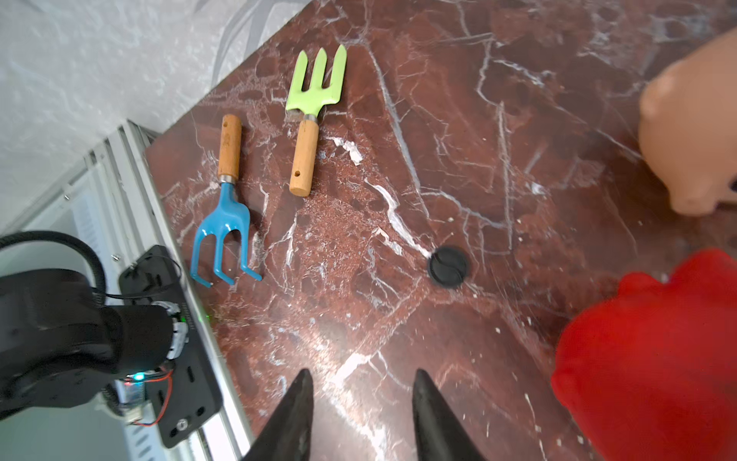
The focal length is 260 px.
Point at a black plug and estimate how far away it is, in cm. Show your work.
Position in the image: (447, 266)
Edge pixels: (435, 282), (462, 250)
Apparent span = √((462 − 435)² + (282 − 250)²) = 42 px
Physical span ≈ 3.7 cm
Distance = focal length × physical span / apparent span = 260 × 3.7 / 42 = 22.9 cm
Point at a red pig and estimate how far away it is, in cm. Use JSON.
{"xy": [645, 352], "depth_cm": 12.8}
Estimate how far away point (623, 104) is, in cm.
23.4
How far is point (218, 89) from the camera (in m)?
0.368
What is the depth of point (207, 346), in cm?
28.2
